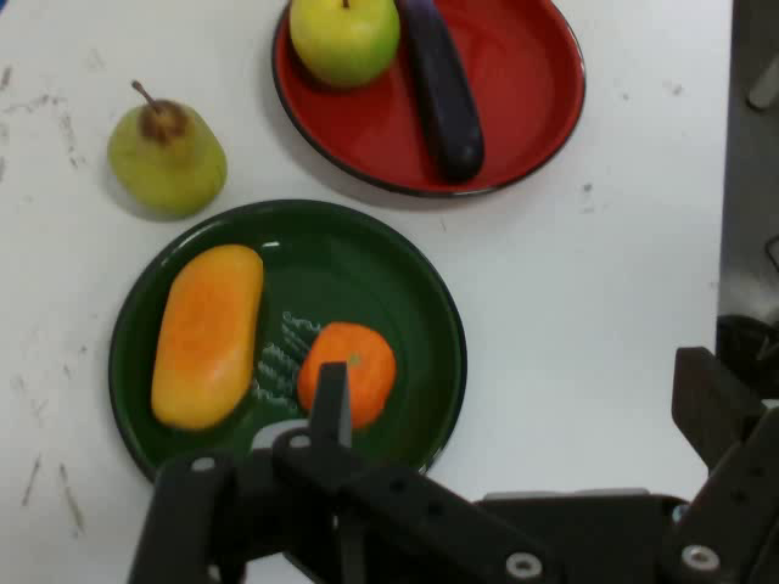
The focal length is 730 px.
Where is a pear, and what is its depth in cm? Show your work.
Location: (167, 152)
Edges: (127, 113), (208, 204)
Span in pixels = sqrt((208 - 127)**2 + (204 - 113)**2) = 122 px
True span ~ 7.7 cm
Depth = focal length * true span / span in pixels = 730 * 7.7 / 122 = 46.1 cm
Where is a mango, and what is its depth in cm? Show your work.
Location: (206, 333)
Edges: (196, 429), (217, 246)
Span in pixels = sqrt((217 - 196)**2 + (429 - 246)**2) = 184 px
True span ~ 11.7 cm
Depth = focal length * true span / span in pixels = 730 * 11.7 / 184 = 46.4 cm
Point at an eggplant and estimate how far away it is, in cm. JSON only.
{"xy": [442, 90], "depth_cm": 54.4}
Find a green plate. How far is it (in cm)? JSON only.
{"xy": [414, 285], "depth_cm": 50.1}
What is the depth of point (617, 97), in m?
0.623
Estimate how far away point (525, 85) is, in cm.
59.9
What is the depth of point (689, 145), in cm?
61.0
